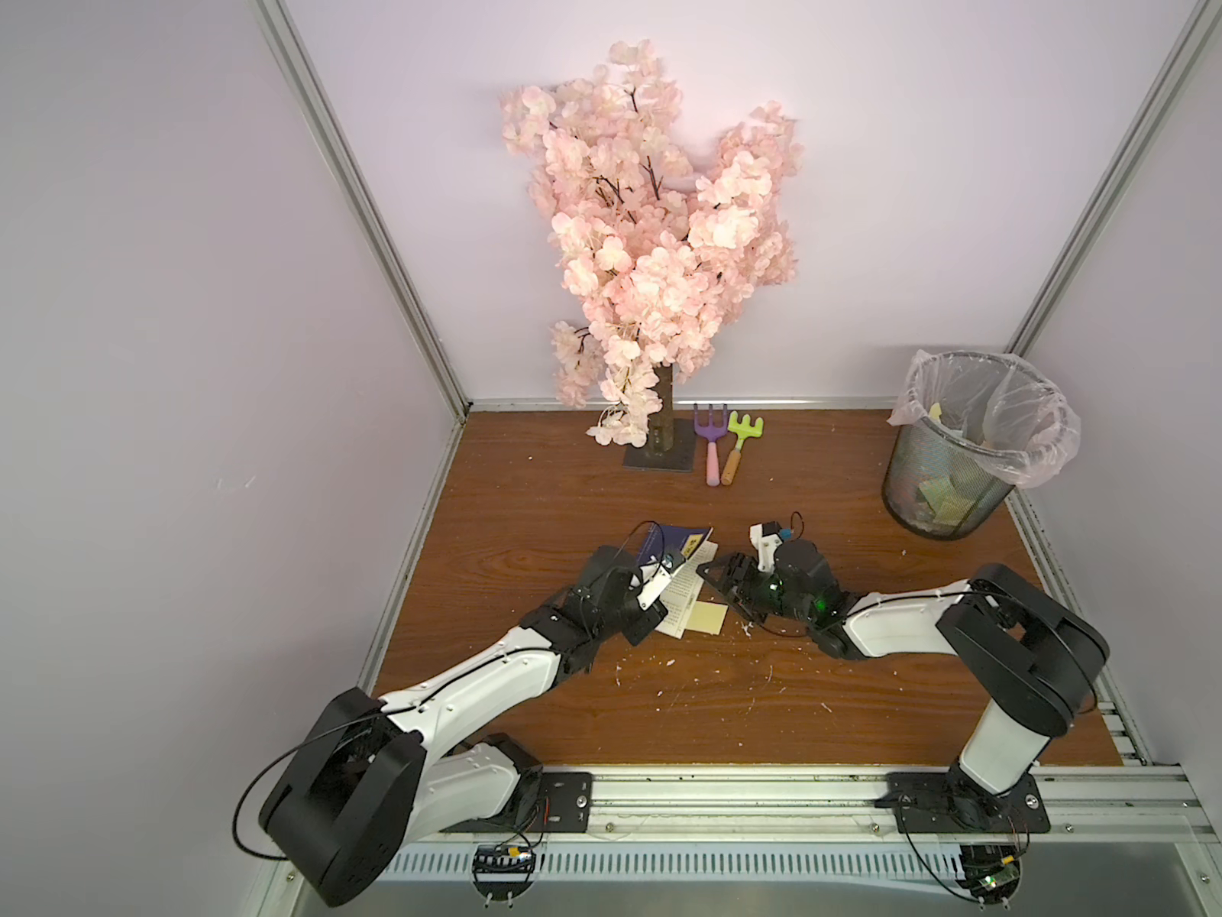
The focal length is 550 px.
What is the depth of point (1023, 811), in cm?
73.4
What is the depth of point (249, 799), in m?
0.41
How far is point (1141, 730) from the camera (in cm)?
84.7
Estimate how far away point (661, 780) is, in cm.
78.4
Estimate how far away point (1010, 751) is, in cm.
56.5
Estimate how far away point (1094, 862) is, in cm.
70.6
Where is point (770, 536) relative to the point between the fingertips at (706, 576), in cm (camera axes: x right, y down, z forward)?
9.8, -7.0, -2.9
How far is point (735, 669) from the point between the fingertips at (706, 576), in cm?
15.0
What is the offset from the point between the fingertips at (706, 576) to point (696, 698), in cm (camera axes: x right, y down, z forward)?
-1.8, 17.4, -5.1
